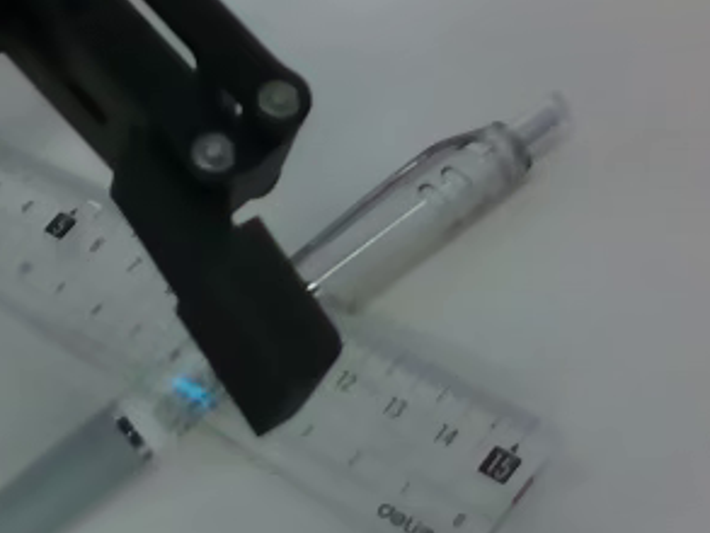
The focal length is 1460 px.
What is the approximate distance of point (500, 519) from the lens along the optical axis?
230 millimetres

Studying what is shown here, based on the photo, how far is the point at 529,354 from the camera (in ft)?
0.81

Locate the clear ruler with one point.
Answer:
[396, 434]

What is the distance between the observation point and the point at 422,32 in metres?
0.28

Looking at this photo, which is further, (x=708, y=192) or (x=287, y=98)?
(x=708, y=192)

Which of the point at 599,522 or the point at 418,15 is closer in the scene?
the point at 599,522

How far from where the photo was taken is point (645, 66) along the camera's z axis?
270 millimetres

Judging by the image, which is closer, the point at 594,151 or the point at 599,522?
the point at 599,522

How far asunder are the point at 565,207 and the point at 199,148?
11.4 cm

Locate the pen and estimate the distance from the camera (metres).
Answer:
(35, 507), 0.239 metres

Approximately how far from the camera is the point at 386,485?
0.24 meters

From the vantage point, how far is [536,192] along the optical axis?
0.26 m

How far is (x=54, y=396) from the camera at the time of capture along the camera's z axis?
0.845ft

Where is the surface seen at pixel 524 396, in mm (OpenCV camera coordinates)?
(28, 21, 242)

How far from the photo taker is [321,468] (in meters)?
0.24

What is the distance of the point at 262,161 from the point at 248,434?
0.10 metres

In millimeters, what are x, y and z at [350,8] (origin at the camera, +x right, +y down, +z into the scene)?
(-1, -50, 290)

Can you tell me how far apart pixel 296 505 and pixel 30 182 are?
0.289 feet

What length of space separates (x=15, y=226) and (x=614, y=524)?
0.12 m
